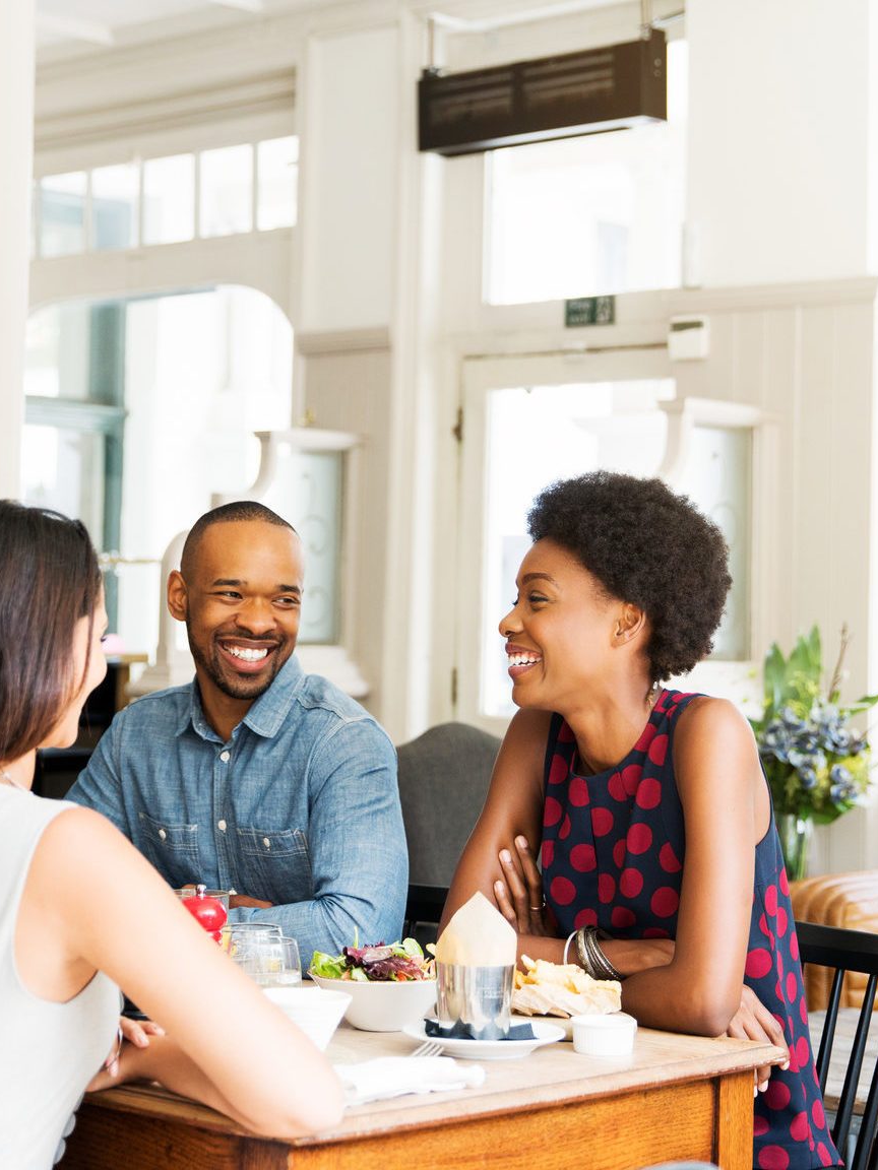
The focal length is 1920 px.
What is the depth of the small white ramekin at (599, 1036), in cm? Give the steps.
Endpoints: (572, 1037), (636, 1031)
True span ≈ 6.8 cm
Span in pixels = sqrt((636 - 572)^2 + (1037 - 1031)^2) = 64 px
Depth = focal length * true span / span in pixels = 1920 * 6.8 / 64 = 204.0 cm
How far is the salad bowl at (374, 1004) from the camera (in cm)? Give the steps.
Endpoints: (314, 983), (436, 985)
True span ≈ 13.5 cm
Span in pixels = sqrt((436 - 314)^2 + (985 - 983)^2) = 122 px
Depth = focal length * true span / span in pixels = 1920 * 13.5 / 122 = 212.5 cm
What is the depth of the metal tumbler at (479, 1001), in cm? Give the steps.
Endpoints: (436, 1002), (510, 1002)
True span ≈ 7.8 cm
Span in pixels = 510 - 436 = 74 px
Depth = focal length * true span / span in pixels = 1920 * 7.8 / 74 = 202.4 cm
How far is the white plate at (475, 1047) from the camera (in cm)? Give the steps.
Endpoints: (406, 1035), (565, 1029)
True span ≈ 16.5 cm
Span in pixels = sqrt((565 - 406)^2 + (1035 - 1029)^2) = 159 px
Depth = focal length * true span / span in pixels = 1920 * 16.5 / 159 = 199.2 cm
